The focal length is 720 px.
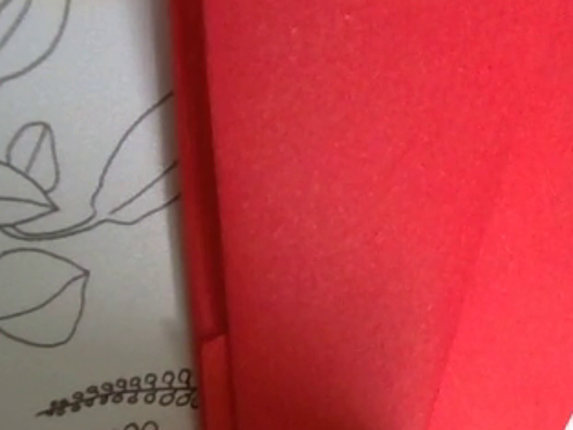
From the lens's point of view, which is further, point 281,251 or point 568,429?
point 568,429

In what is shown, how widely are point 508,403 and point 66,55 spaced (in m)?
0.077

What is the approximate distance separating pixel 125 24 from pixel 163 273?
2.4 cm

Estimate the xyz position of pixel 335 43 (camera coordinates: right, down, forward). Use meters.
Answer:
(0.005, -0.018, 0.076)

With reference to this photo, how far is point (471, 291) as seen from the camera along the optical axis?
0.307ft

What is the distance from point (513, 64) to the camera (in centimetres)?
9.2

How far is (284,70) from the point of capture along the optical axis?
74 millimetres

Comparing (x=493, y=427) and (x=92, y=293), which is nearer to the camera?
(x=92, y=293)

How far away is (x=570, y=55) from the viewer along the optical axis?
3.87 inches

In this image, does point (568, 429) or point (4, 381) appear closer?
point (4, 381)

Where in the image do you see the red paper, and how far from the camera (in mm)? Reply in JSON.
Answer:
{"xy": [423, 145], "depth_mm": 85}

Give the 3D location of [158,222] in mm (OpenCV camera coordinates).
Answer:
(-12, 1, 71)

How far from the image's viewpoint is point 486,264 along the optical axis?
0.311 feet

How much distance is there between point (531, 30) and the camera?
0.093 m

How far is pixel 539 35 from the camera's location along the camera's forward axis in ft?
0.308

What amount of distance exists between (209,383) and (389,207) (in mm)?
28

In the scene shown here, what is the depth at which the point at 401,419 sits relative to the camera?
0.089 m
